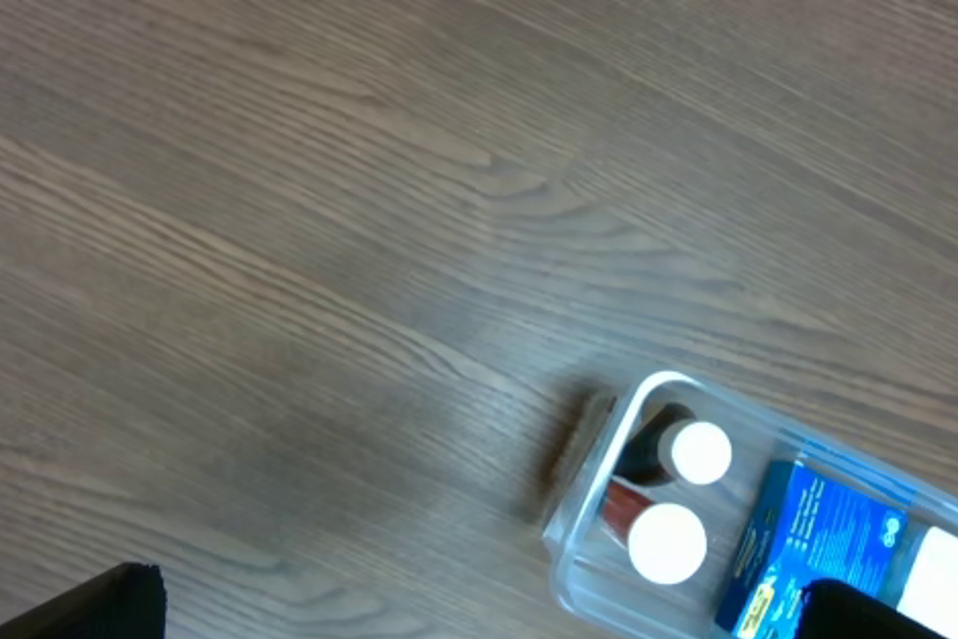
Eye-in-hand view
Question: Which lateral direction should the white cap @ [668, 537] be displaced in so that it is horizontally centred in the frame, the camera remaining stationary?
1. right
2. left
Answer: 2. left

Question: Given a maximum jaw aperture of 0.7 inches, is the white cap @ [668, 537] too wide to be grasped between the jaws?
1. Yes
2. No
Answer: 1. Yes

